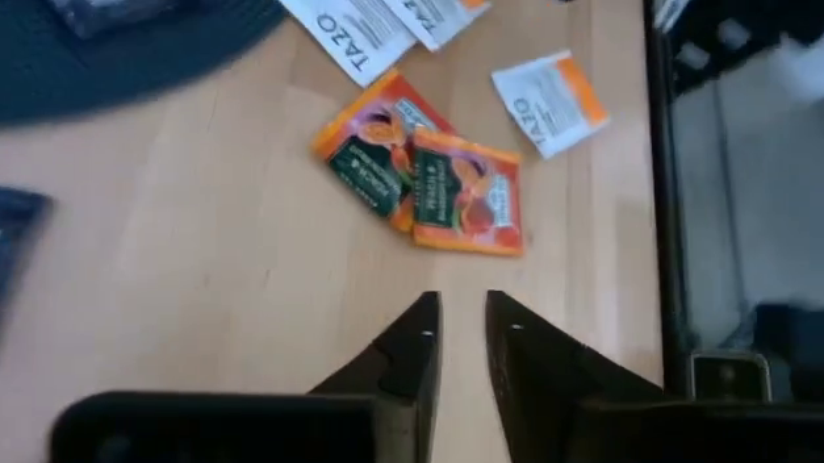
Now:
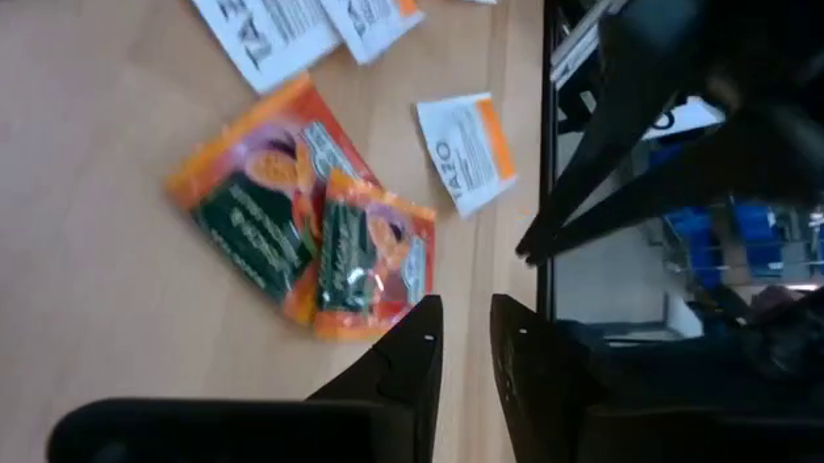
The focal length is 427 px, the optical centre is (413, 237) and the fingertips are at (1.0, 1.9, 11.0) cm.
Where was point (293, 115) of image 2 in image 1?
[387, 96]
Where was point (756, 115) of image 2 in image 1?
out of view
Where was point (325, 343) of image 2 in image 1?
[426, 248]
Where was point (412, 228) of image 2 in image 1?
[493, 167]
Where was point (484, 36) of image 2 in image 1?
[560, 4]
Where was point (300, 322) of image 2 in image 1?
[403, 230]
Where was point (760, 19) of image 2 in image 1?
out of view
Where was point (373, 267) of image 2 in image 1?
[460, 195]
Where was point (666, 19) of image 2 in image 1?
out of view
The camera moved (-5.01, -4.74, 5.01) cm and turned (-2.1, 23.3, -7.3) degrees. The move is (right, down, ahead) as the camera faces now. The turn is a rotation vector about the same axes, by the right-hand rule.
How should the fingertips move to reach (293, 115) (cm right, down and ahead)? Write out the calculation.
Same point in image 1: (387, 96)
Lens distortion: small
Without the rotation = (387, 96) rotated by (2.1, -23.3, 7.3) degrees = (219, 47)
Shift in x = 219 − 293 = -74 px
Pixels from centre = 219 − 413 = -194 px
Depth = (focal length × move right − pixels from centre × move ahead) ÷ shift = (427 × (-5.01) − (-194) × 5.01) ÷ (-74) = (-2139.27 − (-971.94)) ÷ (-74) = -1167.33 ÷ (-74) = 15.8 cm
Right of the camera = (x − centre x) × depth ÷ focal length = (293 − 413) × 15.8 ÷ 427 = -4.4 cm
Down from the camera = (y − centre y) × depth ÷ focal length = (115 − 237) × 15.8 ÷ 427 = -4.5 cm
From the fingertips = (right, down, depth) − fingertips = (-4.4, -4.5, 15.8) − (1.0, 1.9, 11.0) = (-5.4, -6.4, 4.8) cm
Is that point where the fingertips would close? no
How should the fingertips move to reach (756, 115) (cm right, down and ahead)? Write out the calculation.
Same point in image 1: out of view, so can't triangulate
Depth ≈ 10.3 cm
Right of the camera = (x − centre x) × depth ÷ focal length = (756 − 413) × 10.3 ÷ 427 = 8.3 cm
Down from the camera = (y − centre y) × depth ÷ focal length = (115 − 237) × 10.3 ÷ 427 = -2.9 cm
From the fingertips = (right, down, depth) − fingertips = (8.3, -2.9, 10.3) − (1.0, 1.9, 11.0) = (7.3, -4.8, -0.7) cm
Is that point where the fingertips would close? no
